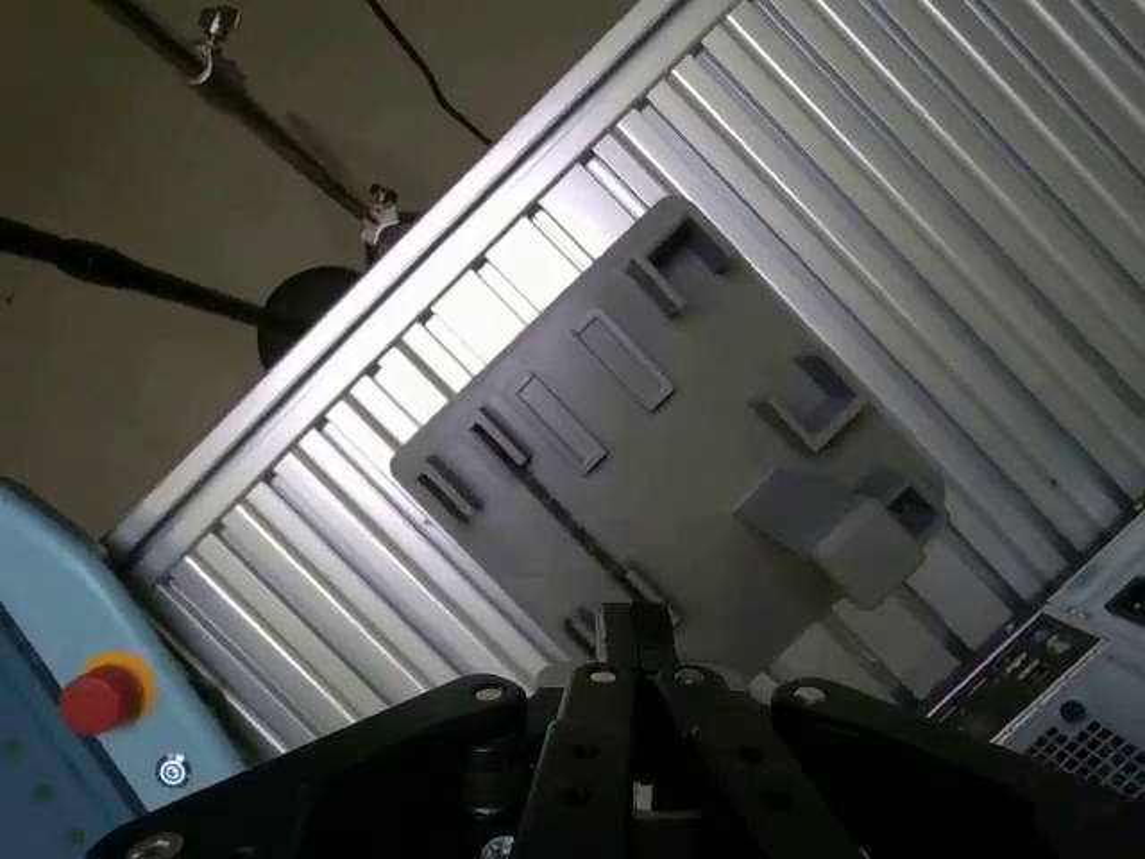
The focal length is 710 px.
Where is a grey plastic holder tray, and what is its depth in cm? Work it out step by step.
Pixel: (666, 442)
Opposite edges: (531, 326), (812, 621)
Apparent span = √((812 - 531)² + (621 - 326)²) = 407 px
Actual span ≈ 21.5 cm
Depth = focal length · actual span / apparent span = 710 · 21.5 / 407 = 37.5 cm
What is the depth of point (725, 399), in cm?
36.6
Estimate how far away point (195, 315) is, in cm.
114.9
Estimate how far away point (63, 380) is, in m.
1.15
